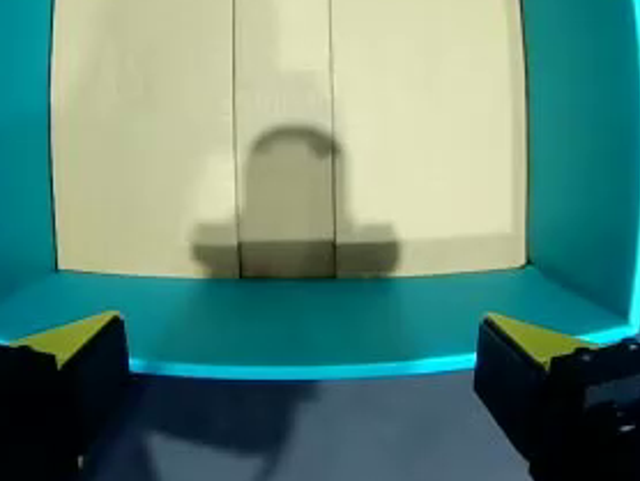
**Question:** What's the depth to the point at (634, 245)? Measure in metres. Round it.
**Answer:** 0.21 metres

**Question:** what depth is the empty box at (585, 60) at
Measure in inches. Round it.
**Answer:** 9 inches

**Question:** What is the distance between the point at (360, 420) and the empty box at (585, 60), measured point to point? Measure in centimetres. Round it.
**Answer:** 30 centimetres

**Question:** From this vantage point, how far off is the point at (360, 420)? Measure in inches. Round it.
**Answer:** 15 inches

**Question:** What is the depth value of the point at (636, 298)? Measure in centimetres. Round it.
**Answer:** 22 centimetres

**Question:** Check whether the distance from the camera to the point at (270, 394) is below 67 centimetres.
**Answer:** Yes

